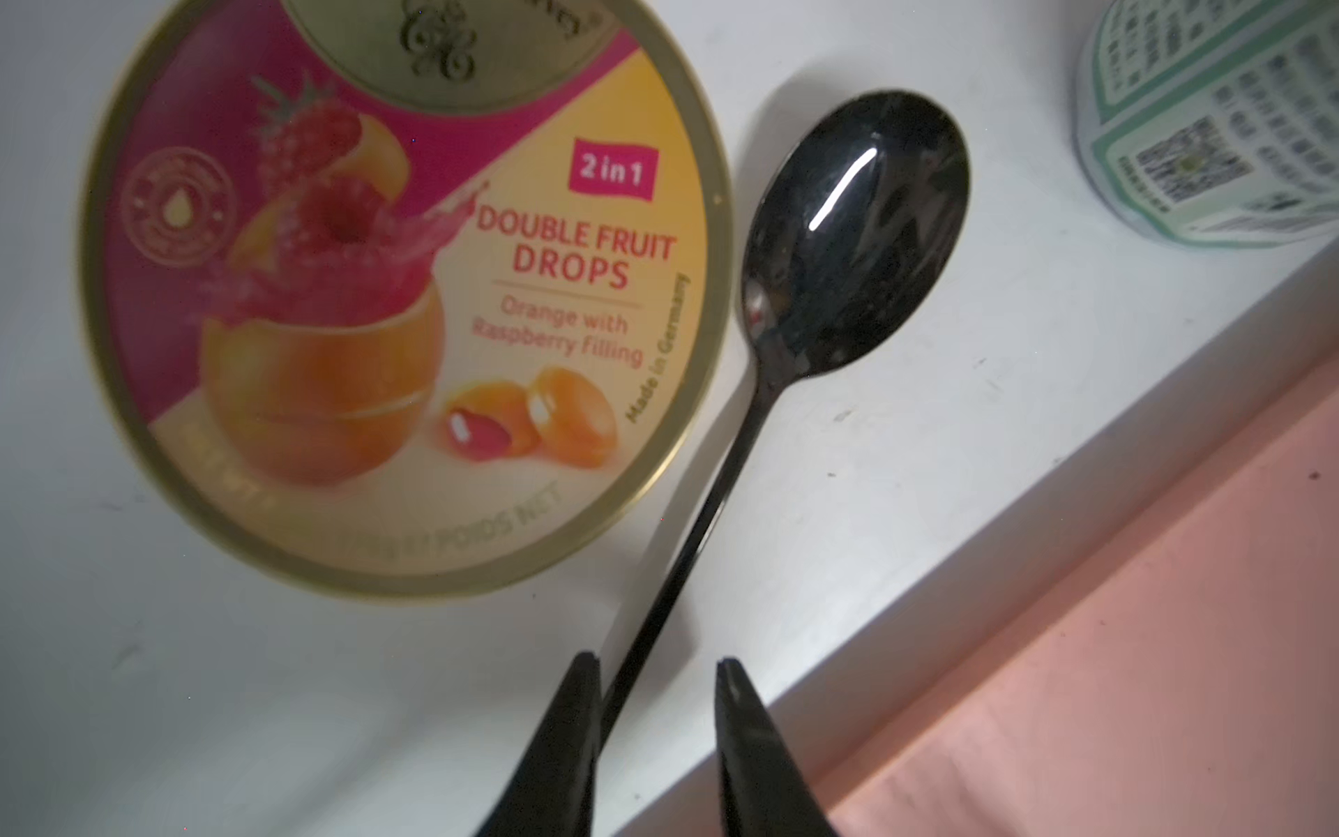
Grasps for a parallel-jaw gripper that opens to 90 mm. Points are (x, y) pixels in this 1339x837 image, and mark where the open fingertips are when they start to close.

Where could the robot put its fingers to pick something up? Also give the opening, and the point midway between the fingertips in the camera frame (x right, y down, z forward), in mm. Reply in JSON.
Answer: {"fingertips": [[736, 135], [927, 365]], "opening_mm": 62, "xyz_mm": [37, -32, 101]}

